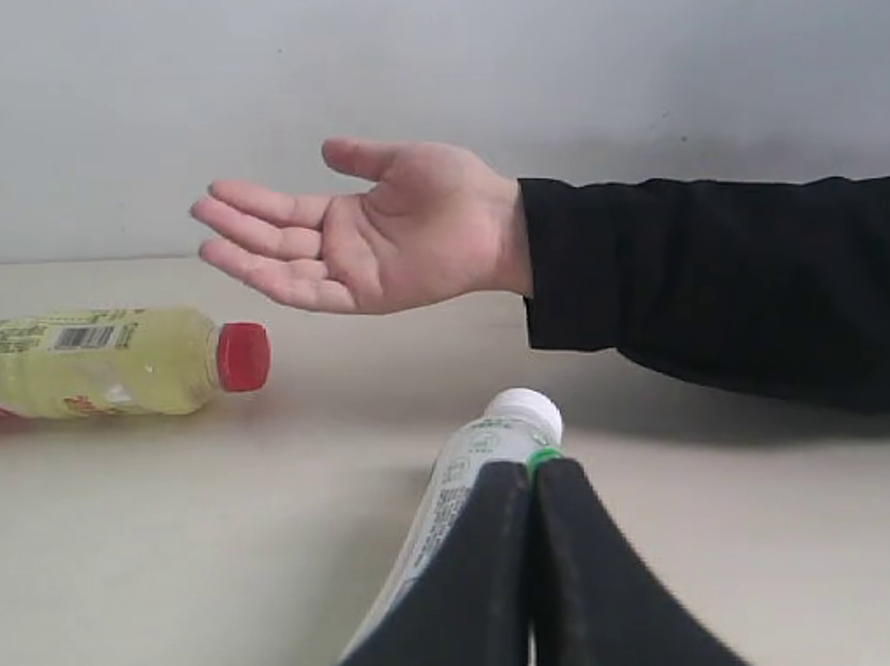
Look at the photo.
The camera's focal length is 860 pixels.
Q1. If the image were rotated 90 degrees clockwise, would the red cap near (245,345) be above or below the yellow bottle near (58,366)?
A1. Below.

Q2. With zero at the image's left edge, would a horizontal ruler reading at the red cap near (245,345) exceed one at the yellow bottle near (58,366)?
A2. Yes.

